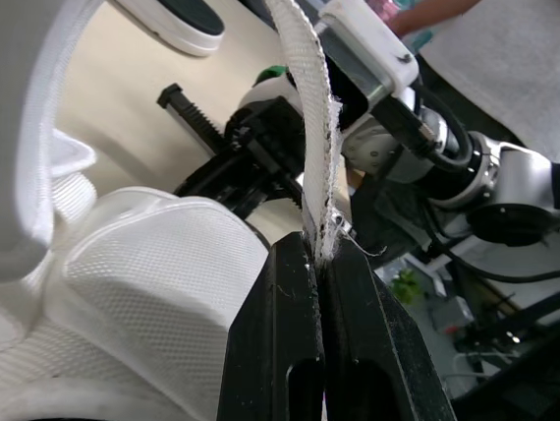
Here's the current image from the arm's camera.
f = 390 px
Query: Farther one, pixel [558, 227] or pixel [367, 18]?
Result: Pixel [558, 227]
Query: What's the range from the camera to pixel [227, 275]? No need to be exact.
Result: About 0.12 m
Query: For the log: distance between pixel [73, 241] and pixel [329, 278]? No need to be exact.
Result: About 0.08 m
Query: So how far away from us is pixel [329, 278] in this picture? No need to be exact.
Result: About 0.07 m
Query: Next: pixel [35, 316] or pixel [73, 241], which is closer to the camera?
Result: Pixel [35, 316]
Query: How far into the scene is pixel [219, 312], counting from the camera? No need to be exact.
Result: About 0.11 m
